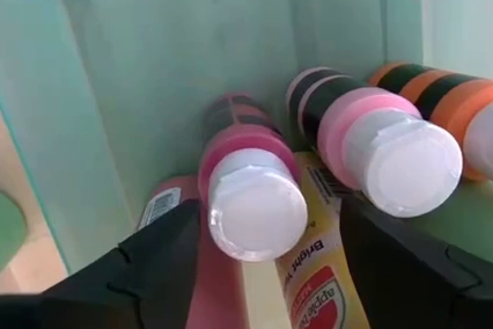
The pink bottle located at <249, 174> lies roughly 18 millimeters from the fingertips.
